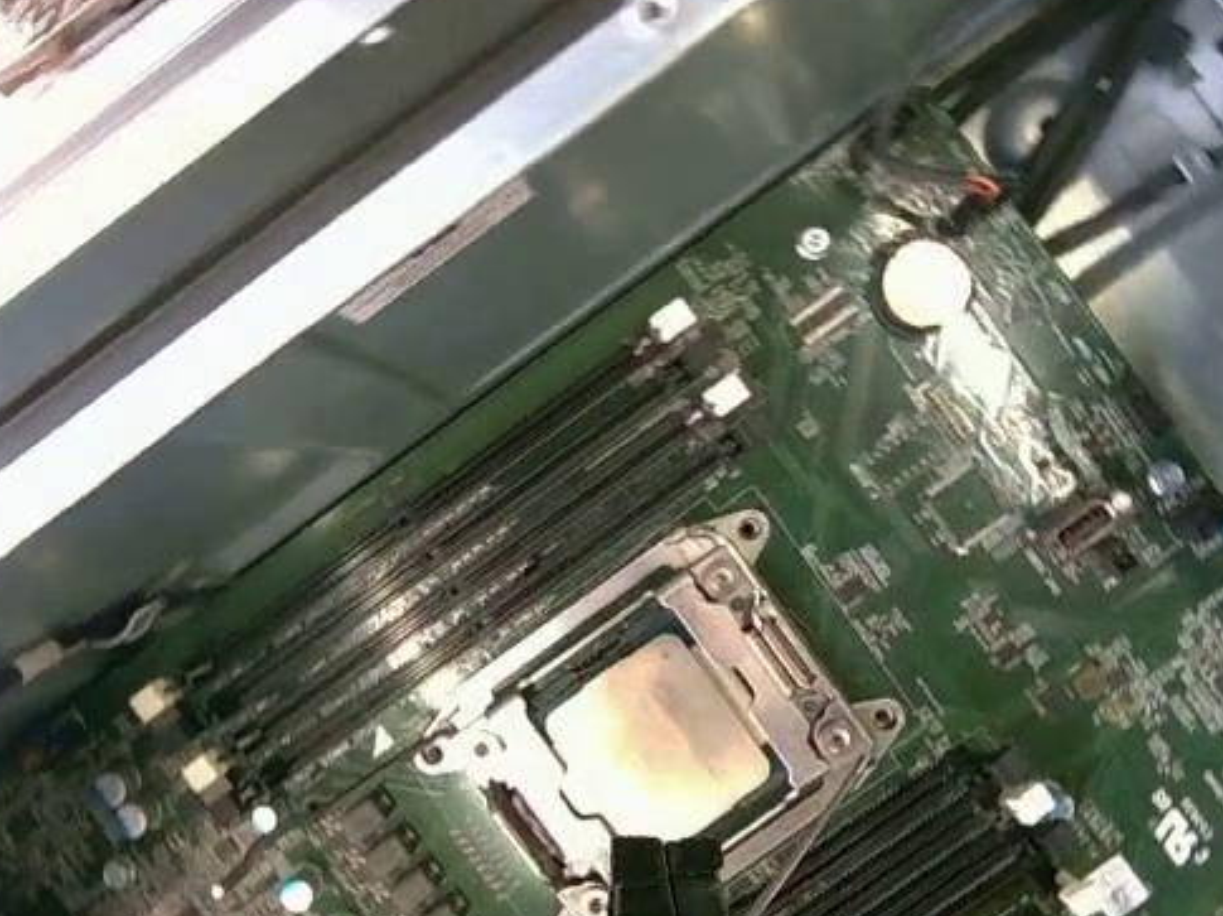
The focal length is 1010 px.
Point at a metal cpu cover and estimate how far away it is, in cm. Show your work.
Position in the image: (666, 712)
Opposite edges: (515, 835), (800, 639)
Span in the image = sqrt((800 - 515)^2 + (835 - 639)^2) = 346 px
True span: about 8.2 cm
Depth = focal length * true span / span in the image = 1010 * 8.2 / 346 = 23.9 cm
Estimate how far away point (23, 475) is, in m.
0.093
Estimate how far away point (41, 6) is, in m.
0.255
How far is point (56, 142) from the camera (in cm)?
26.6
